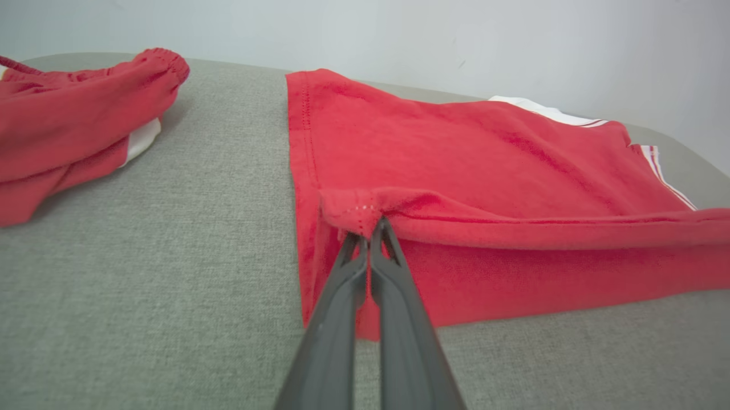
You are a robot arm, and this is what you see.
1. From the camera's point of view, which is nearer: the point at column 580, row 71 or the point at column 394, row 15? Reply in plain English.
The point at column 394, row 15 sits closer.
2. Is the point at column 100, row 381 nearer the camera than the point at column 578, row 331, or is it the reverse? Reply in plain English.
Pretty sure it's the point at column 100, row 381.
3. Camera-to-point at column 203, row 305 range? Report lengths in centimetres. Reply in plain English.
Roughly 12.5 cm from the viewpoint.
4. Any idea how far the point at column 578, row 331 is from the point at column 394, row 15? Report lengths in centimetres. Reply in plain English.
Estimated: 46.2 cm.
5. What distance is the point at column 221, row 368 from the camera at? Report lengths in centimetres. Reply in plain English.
Somewhere near 11.2 cm.
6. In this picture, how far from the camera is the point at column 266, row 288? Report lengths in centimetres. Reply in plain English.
13.4 cm.
